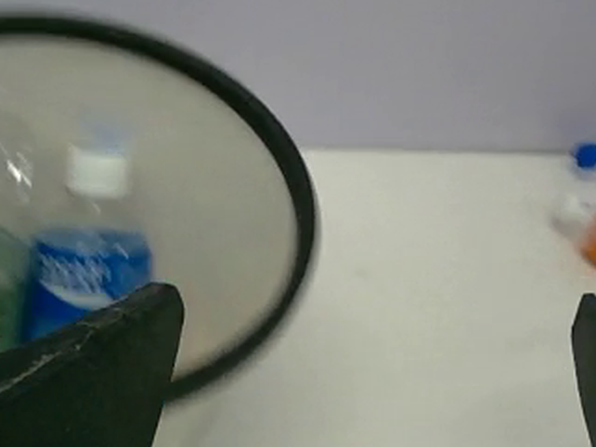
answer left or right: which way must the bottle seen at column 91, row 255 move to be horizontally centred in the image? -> Right.
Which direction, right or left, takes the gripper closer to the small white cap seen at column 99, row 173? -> Left.
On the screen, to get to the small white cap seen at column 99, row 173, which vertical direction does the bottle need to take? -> Up.
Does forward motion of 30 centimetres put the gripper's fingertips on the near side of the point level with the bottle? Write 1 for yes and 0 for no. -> 0
